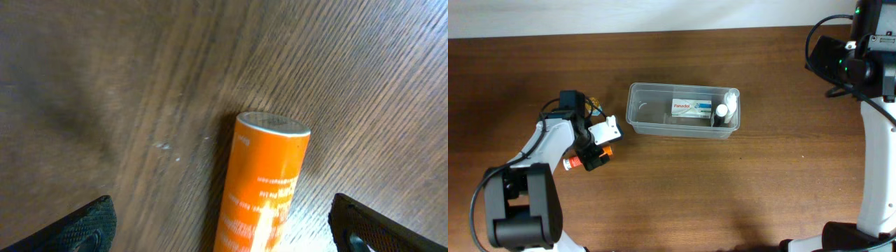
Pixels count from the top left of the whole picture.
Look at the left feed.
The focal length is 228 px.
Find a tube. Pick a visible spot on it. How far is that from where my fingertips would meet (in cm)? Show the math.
Where the fingertips would meet: at (222, 206), depth ≈ 9.5 cm
Tube: at (265, 185), depth ≈ 7.9 cm
Forward = object depth - fingertip depth = 7.9 - 9.5 = -1.6 cm
Right of the fingertips ≈ 1.5 cm
Down from the fingertips ≈ -1.3 cm
Total distance = sqrt(forward^2 + right^2 + down^2) = sqrt((-1.6)^2 + 1.5^2 + (-1.3)^2) = 2.5 cm
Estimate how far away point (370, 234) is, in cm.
7.1
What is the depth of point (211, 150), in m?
0.106
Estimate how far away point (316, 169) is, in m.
0.106
